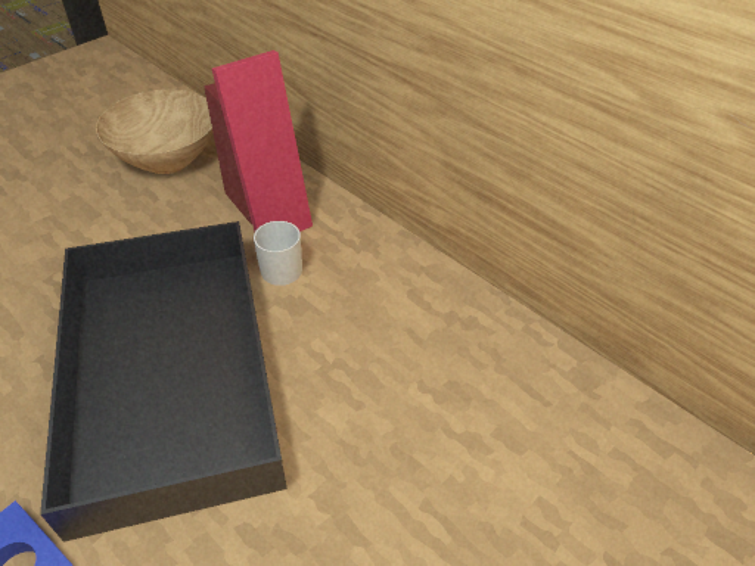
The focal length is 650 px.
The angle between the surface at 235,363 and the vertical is 90 degrees.
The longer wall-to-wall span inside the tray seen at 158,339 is 285 millimeters.
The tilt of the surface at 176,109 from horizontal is 57 degrees.
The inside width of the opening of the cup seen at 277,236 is 46 millimeters.
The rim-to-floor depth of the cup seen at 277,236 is 47 millimeters.
